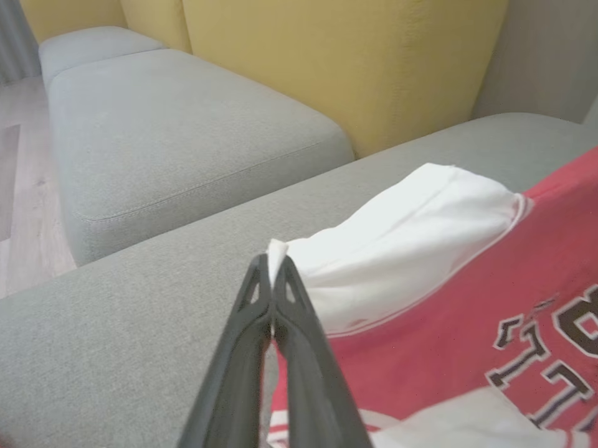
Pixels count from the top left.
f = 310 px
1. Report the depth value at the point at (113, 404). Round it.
around 19 cm
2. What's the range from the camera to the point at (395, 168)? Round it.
around 43 cm
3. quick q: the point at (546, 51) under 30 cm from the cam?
no
